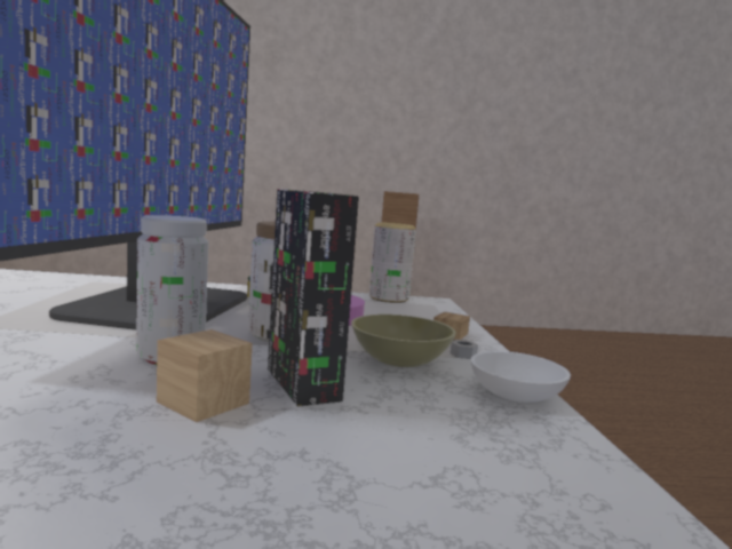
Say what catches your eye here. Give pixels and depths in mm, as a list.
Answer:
- nut (463, 349): 566 mm
- jar (170, 280): 457 mm
- bowl (403, 329): 587 mm
- box (311, 294): 397 mm

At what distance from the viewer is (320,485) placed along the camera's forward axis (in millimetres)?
303

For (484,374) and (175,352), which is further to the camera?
(484,374)

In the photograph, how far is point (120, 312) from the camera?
1.975 feet

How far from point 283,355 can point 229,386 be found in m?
0.063

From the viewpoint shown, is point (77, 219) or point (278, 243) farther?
point (77, 219)

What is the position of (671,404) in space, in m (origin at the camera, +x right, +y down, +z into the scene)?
(1.413, 0.600, 2.429)

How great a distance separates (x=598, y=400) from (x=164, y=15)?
2.372 m

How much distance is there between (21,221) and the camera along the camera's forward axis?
43.2 centimetres

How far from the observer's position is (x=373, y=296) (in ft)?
2.742

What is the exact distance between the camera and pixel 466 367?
0.539 m

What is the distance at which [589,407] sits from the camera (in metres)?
2.303

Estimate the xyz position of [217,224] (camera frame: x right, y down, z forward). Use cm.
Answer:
(-23.4, -7.9, 83.1)

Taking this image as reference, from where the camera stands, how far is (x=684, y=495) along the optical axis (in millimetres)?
1636

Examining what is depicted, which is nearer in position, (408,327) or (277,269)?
(277,269)

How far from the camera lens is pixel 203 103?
2.416 ft

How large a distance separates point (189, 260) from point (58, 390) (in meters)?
0.142

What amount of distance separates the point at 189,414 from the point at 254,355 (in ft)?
0.502
